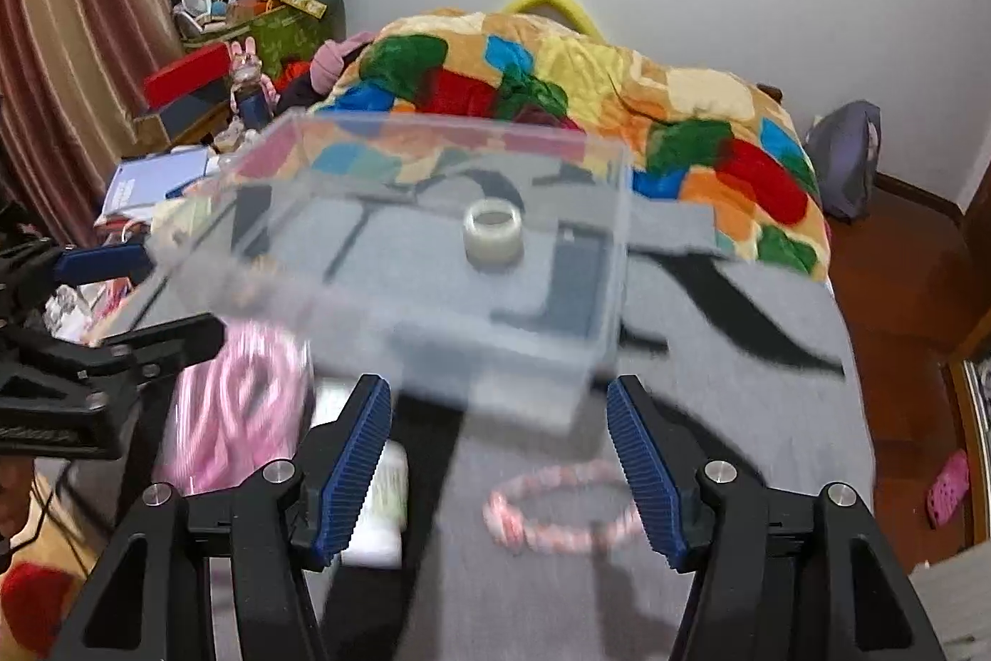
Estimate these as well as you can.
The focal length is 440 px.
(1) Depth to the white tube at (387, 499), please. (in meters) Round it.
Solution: Its depth is about 0.16 m.
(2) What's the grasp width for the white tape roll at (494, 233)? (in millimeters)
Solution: 36 mm or so.
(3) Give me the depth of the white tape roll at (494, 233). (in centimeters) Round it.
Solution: Close to 27 cm.
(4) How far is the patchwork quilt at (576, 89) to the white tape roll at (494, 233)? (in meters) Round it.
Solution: Straight line: 0.61 m.
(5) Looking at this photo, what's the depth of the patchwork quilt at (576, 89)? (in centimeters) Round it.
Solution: 76 cm.
